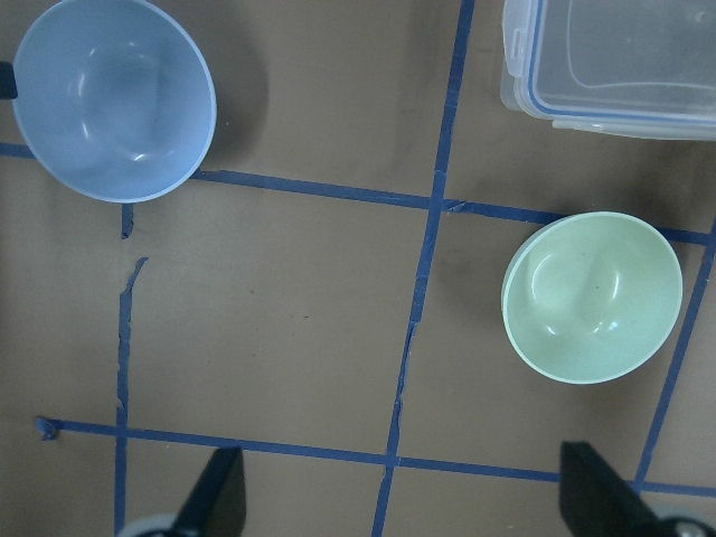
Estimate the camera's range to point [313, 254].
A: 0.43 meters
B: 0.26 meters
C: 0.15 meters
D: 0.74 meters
A: 0.43 meters

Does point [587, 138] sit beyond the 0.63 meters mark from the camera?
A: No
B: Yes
A: No

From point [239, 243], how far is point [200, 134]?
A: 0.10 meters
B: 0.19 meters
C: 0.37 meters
A: 0.10 meters

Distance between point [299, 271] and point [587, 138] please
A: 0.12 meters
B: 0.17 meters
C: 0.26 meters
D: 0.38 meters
C: 0.26 meters

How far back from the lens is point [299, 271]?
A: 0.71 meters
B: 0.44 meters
B: 0.44 meters

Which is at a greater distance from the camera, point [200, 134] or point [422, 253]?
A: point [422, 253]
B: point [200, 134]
A: point [422, 253]

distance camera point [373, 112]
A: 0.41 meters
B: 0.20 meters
A: 0.41 meters

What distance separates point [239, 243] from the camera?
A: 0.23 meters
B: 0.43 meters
B: 0.43 meters

